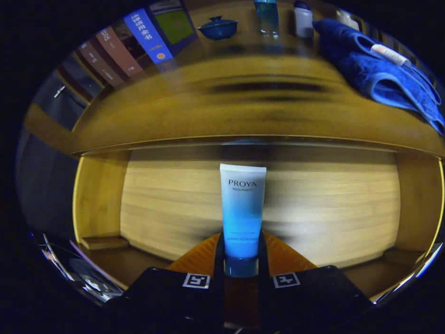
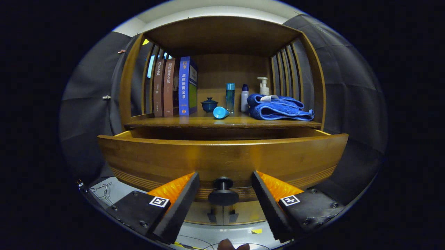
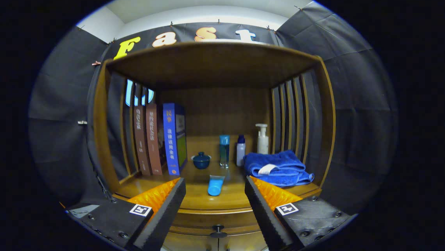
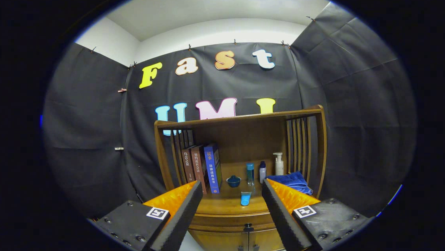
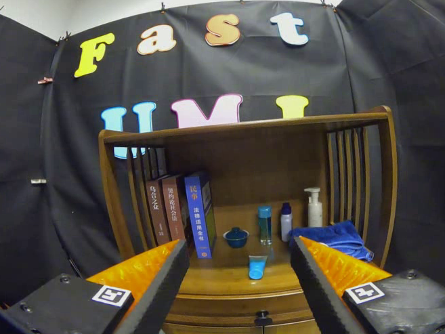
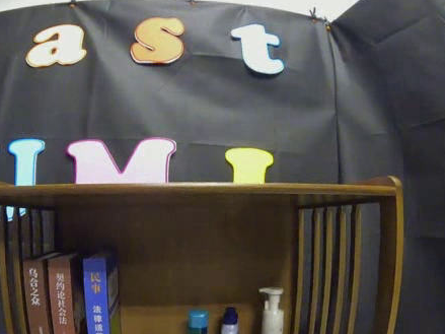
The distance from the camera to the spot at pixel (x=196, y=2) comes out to 132.2 centimetres.
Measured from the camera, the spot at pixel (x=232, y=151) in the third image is 53.7 centimetres away.
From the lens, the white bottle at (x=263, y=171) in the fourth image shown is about 57.5 centimetres away.
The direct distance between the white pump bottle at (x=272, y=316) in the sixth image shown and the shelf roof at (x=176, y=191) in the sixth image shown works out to 39.8 centimetres.
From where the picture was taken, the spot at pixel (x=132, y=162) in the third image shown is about 33.2 centimetres away.
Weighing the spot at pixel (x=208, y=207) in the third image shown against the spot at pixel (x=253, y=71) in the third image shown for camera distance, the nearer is the spot at pixel (x=208, y=207) in the third image shown.
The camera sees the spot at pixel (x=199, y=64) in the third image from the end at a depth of 114.5 centimetres.
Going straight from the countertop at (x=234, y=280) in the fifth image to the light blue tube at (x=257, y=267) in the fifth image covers 6.7 centimetres.
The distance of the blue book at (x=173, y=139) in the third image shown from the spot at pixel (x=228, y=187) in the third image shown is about 22.9 centimetres.
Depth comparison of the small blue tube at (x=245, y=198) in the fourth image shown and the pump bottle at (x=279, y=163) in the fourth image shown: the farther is the pump bottle.
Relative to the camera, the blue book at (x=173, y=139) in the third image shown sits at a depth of 37.2 centimetres.
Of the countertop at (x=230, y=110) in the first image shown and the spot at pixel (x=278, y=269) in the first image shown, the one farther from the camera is the countertop at (x=230, y=110) in the first image shown.
